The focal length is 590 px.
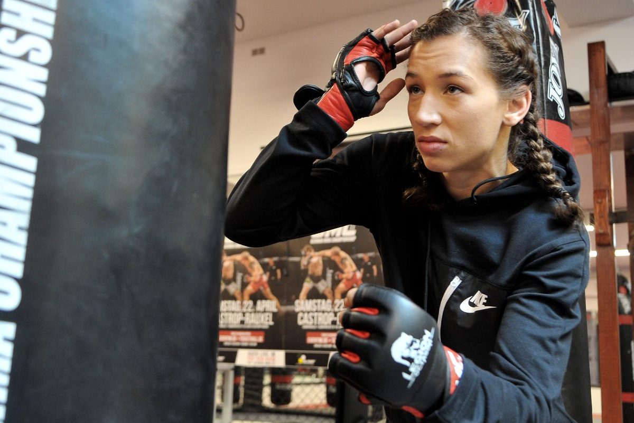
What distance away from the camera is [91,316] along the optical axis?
18.6 inches

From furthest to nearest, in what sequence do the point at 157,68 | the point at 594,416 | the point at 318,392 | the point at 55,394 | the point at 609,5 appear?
the point at 594,416, the point at 318,392, the point at 609,5, the point at 157,68, the point at 55,394

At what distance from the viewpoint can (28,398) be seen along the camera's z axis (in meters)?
0.44

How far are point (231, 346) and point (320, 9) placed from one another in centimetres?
244

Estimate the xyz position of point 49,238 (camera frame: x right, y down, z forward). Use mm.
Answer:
(-211, 21, 468)

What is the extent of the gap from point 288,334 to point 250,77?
75.3 inches

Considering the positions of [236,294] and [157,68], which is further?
[236,294]

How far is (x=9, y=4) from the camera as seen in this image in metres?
0.48

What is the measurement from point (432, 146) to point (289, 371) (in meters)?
3.34

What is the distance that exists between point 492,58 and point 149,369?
754 millimetres

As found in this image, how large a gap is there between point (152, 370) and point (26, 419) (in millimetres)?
99

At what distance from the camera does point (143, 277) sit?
1.65 feet

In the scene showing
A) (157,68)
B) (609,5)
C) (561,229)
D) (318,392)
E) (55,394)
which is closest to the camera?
(55,394)

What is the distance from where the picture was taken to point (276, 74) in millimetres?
4348

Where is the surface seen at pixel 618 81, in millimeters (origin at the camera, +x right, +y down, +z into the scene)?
(1493, -645, 2928)

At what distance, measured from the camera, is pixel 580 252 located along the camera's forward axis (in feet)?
3.05

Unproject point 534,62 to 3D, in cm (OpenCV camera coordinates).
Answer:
(41, -28, 110)

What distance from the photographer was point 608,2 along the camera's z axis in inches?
127

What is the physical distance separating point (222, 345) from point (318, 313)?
2.80ft

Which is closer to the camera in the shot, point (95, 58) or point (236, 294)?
point (95, 58)

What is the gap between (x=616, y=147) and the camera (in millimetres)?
3662

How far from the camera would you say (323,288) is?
3.94 metres

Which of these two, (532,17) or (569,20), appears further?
(569,20)
